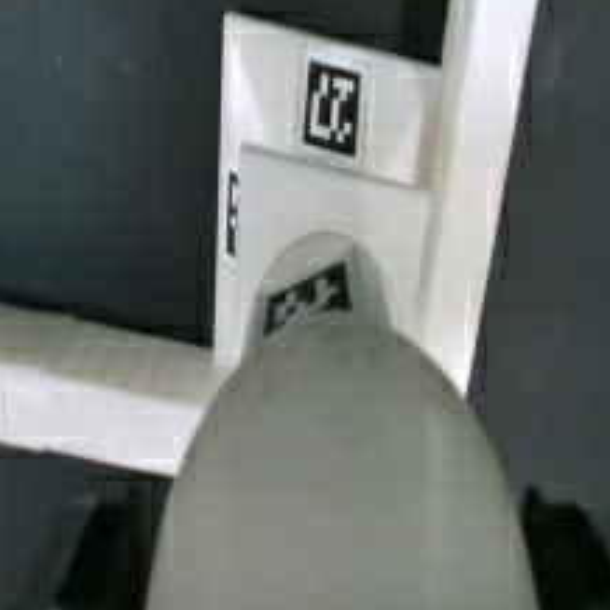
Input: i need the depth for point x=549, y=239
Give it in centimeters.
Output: Its depth is about 19.6 centimeters.
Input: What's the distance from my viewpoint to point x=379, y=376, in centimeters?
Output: I'd estimate 7.6 centimeters.
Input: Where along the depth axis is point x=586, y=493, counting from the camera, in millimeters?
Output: 225 millimeters or so.
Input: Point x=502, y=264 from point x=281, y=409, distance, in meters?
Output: About 0.160 meters apart.
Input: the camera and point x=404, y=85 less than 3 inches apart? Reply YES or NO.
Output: NO.
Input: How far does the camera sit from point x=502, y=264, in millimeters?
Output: Approximately 198 millimeters.
